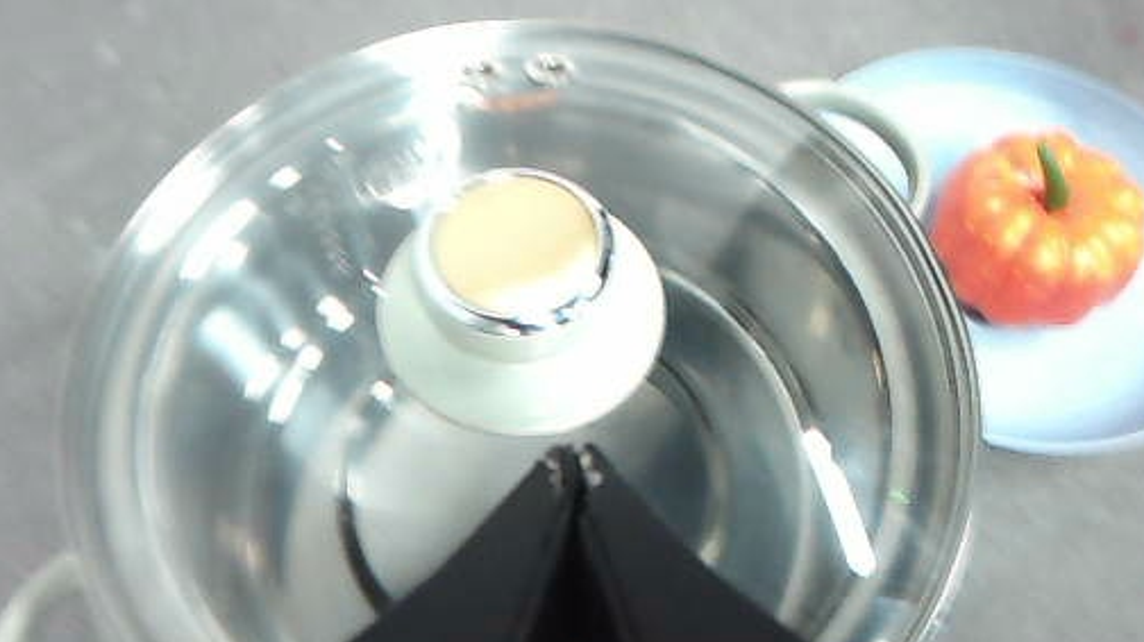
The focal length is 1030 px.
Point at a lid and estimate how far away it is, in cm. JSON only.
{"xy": [275, 472], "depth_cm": 33.1}
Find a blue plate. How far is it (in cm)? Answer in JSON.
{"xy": [1113, 382], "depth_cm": 42.3}
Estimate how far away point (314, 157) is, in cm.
33.2
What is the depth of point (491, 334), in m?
0.223
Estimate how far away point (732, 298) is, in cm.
36.1
